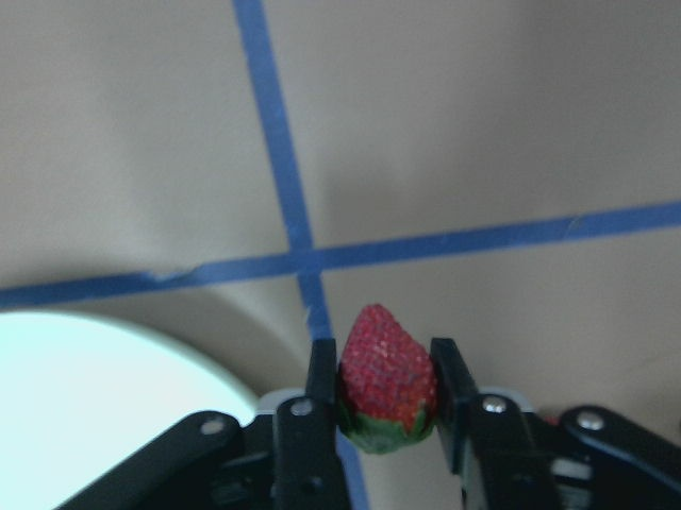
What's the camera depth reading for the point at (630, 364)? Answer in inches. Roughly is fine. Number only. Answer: 8
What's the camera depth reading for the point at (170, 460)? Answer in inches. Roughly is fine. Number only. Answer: 4
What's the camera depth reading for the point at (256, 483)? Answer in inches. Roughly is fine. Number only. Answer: 4
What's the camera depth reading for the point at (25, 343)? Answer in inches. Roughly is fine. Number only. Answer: 8
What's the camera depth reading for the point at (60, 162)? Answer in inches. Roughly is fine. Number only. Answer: 7
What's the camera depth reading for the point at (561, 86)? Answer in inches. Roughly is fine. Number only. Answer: 6
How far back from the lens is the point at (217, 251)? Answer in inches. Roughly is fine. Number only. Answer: 7
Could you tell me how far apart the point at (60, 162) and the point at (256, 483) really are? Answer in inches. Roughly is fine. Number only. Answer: 6
